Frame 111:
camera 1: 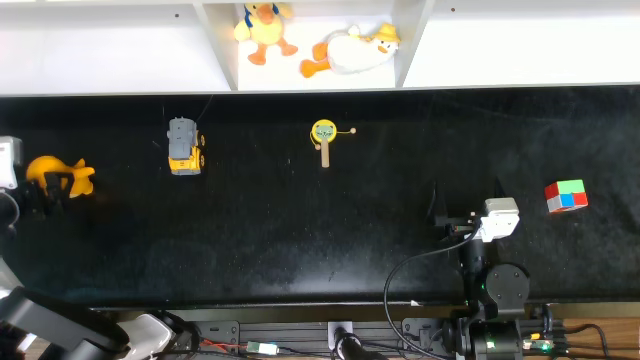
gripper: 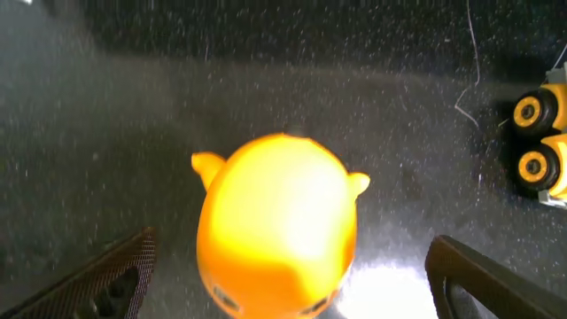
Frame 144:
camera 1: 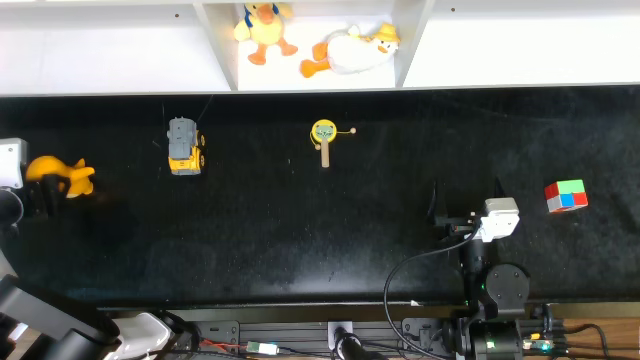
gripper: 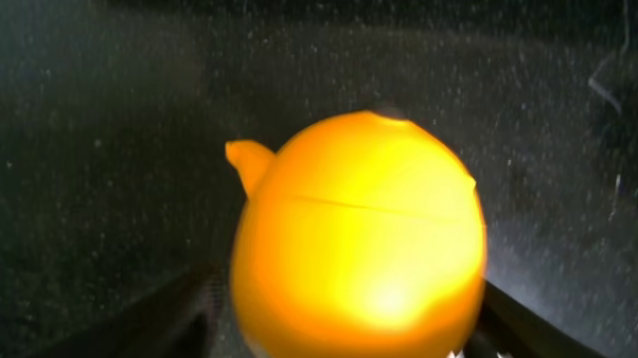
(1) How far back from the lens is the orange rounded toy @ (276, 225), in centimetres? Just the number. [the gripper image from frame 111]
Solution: 9
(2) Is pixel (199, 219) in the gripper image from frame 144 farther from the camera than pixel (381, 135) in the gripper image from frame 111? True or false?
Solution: false
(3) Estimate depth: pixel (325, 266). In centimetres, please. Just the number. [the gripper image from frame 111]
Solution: 9
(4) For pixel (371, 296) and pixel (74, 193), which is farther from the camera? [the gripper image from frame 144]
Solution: pixel (74, 193)
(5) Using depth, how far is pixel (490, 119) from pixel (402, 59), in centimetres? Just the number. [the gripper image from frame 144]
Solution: 6
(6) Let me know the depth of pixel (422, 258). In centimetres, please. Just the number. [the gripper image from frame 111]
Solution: 21
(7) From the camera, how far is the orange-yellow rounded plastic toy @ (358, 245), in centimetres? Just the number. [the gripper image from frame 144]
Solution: 7
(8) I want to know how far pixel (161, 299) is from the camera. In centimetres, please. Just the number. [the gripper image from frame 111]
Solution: 20
